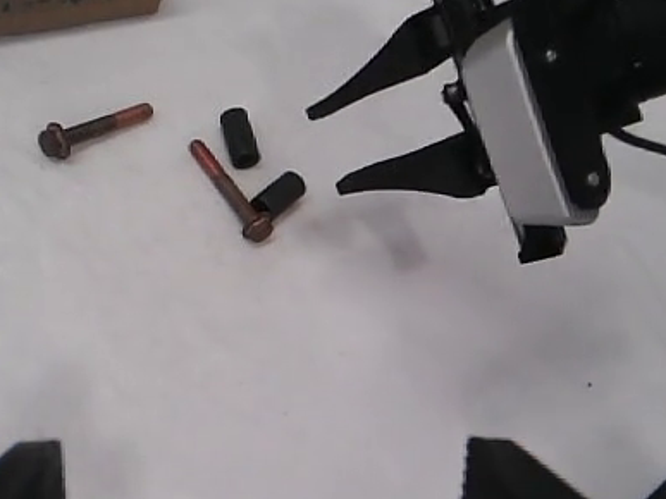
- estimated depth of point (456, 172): 41.4 cm
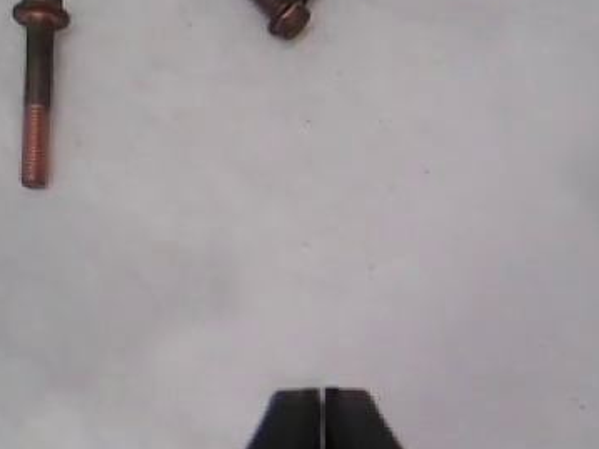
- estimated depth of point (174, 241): 34.0 cm
